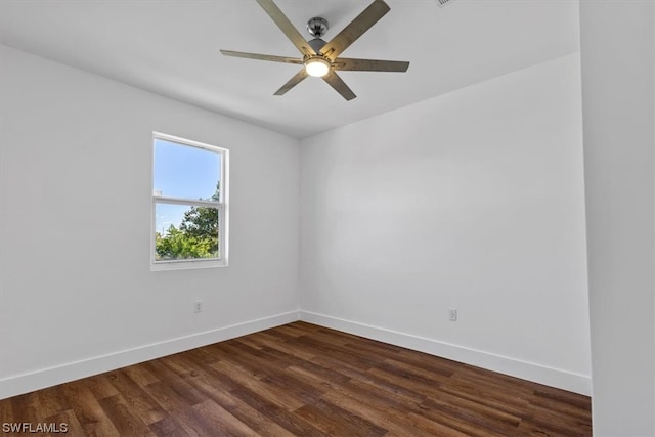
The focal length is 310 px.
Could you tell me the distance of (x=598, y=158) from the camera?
1.91 feet

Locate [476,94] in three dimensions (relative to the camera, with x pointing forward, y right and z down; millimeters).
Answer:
(2936, 1426, -1186)

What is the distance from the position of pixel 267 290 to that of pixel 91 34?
311cm

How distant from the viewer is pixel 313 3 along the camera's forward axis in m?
1.90

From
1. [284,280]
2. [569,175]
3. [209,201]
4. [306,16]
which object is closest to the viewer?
[306,16]

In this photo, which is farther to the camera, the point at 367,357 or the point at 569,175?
the point at 367,357

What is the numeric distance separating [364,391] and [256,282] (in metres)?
2.08

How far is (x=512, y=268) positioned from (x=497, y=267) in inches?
4.5

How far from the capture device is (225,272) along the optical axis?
367 cm

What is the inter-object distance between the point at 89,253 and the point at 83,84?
1.49 meters

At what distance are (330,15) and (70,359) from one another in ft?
11.0

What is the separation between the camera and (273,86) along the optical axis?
9.73 ft

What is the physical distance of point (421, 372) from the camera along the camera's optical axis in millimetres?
2713

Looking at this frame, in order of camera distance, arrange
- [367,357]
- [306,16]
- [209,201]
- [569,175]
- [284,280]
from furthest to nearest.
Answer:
[284,280] > [209,201] > [367,357] > [569,175] > [306,16]

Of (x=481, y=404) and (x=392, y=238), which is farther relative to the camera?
(x=392, y=238)

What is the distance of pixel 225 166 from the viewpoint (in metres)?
3.81

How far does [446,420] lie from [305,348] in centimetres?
166

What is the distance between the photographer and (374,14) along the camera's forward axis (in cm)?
157

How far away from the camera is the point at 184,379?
2588 mm

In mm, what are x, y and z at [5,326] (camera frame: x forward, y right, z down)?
(2279, -2393, 806)

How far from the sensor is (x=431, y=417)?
203 centimetres

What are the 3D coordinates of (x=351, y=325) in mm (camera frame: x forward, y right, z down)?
(3836, 301, 1344)

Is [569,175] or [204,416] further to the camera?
[569,175]
